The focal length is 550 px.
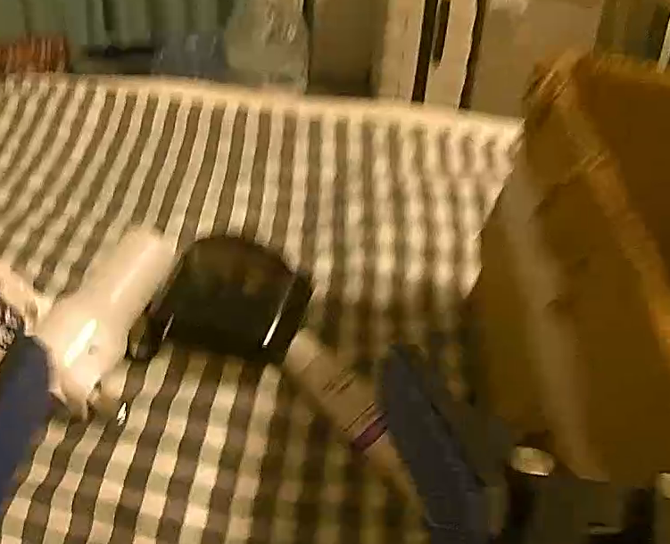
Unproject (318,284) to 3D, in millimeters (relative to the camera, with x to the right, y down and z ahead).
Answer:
(-9, 6, 294)

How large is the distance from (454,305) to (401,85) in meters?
1.389

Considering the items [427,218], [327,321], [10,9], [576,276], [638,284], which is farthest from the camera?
[10,9]

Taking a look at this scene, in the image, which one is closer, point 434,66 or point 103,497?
point 103,497

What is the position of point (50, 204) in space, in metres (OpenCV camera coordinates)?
(-0.179, -0.040, 0.314)

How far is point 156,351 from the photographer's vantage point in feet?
0.826

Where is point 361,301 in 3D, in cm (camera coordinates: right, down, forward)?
(1.4, 1.6, 29.0)

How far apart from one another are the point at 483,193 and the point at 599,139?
13.5cm

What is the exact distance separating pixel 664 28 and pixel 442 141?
153.8 cm

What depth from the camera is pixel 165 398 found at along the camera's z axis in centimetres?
23.7

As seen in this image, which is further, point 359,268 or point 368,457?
point 359,268

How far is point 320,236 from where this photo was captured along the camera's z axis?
318mm

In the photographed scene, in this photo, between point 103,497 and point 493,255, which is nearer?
point 103,497

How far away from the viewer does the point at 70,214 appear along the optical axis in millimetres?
310

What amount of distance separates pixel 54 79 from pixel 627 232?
0.433m

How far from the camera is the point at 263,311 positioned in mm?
238

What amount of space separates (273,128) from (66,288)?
185 mm

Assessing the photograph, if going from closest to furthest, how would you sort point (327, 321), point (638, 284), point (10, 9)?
point (638, 284), point (327, 321), point (10, 9)

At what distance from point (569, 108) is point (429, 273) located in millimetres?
152

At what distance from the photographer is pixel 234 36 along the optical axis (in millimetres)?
1378

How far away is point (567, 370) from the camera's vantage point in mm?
146

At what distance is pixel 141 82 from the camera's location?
16.22 inches

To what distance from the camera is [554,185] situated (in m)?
0.164
